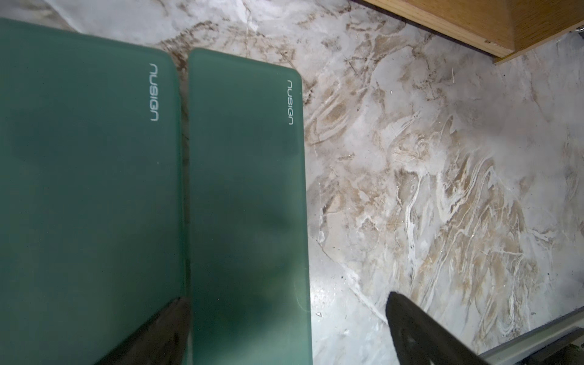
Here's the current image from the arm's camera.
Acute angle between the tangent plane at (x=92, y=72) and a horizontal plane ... 4°
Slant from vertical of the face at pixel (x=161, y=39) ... 90°
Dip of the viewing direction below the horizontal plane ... 66°
